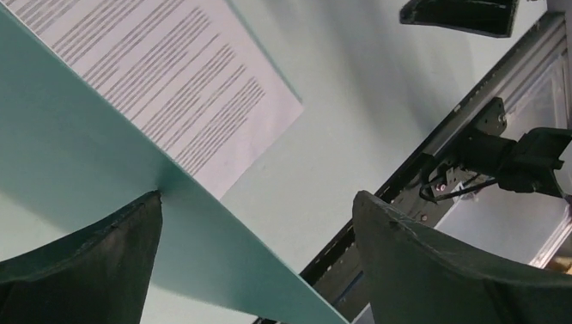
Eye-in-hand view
<question>Estimate the distance between the camera and the spot at (546,39). Give it in inches. Answer in JSON.</question>
<answer>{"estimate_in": 26}</answer>
<question>Estimate the distance between the camera and the spot at (440,171). Give it in inches. Answer in JSON.</question>
<answer>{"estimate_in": 23}</answer>
<question>Estimate the distance between the camera and the spot at (559,189). Give it in inches. Answer in JSON.</question>
<answer>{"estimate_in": 20}</answer>
<question>Estimate the distance between the camera and the spot at (250,125). Give it in inches. Answer in JSON.</question>
<answer>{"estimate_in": 15}</answer>
<question>Estimate the distance between the camera and the spot at (154,3). Give it in inches. Answer in JSON.</question>
<answer>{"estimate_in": 12}</answer>
<question>Estimate the distance between the camera and the spot at (532,113). Give it in inches. Answer in JSON.</question>
<answer>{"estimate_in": 28}</answer>
<question>Kindly provide the distance between the spot at (546,39) and the spot at (486,322). Give it in inches. Answer in JSON.</question>
<answer>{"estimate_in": 30}</answer>
<question>Would you say the spot at (486,322) lies more than 1 inch from where the camera is? Answer in JSON.</question>
<answer>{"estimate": true}</answer>
